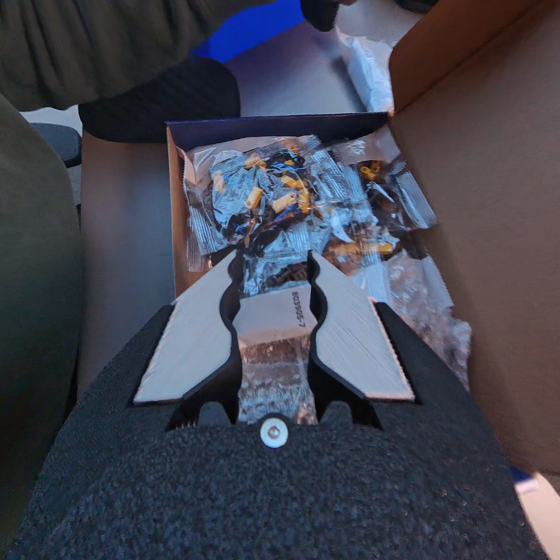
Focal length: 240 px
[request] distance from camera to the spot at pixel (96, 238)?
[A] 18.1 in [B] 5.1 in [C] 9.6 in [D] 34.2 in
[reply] C
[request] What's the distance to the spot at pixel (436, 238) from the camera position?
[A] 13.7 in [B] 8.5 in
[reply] B
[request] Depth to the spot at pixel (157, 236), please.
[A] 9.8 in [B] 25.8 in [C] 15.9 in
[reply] A
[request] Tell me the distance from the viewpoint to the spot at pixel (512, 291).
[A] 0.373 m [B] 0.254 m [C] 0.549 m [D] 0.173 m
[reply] D
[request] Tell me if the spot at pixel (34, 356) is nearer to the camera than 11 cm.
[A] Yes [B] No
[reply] B
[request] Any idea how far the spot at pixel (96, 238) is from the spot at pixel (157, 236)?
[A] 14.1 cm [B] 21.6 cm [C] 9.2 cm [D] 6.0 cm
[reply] D
